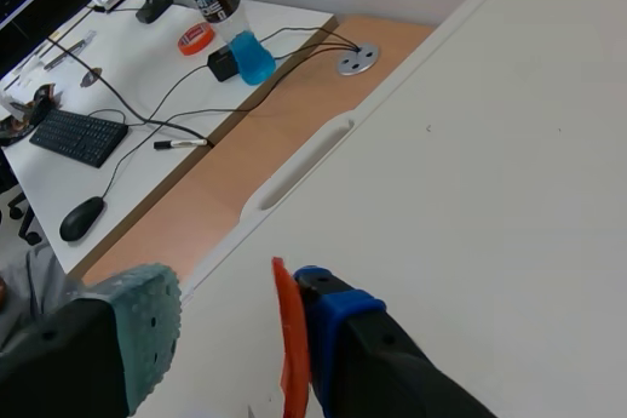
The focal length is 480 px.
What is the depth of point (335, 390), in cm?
9.4
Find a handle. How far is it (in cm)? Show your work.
Location: (337, 129)
Edge pixels: (245, 219), (351, 112)
Span in pixels = sqrt((351 - 245)**2 + (219 - 112)**2) = 151 px
Real span ~ 12.3 cm
Distance = focal length * real span / span in pixels = 480 * 12.3 / 151 = 39.1 cm
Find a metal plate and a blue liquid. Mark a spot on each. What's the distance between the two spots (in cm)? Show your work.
Metal plate: at (356, 62), depth ~ 78.7 cm
Blue liquid: at (256, 62), depth ~ 86.0 cm
Gap in the image plane ~ 17.4 cm
Depth gap = 86.0 - 78.7 = 7.3 cm
Straight-line distance = sqrt(gap in the image plane**2 + depth gap**2) = sqrt(17.4**2 + 7.3**2) = 18.9 cm
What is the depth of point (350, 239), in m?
0.324
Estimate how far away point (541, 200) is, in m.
0.277
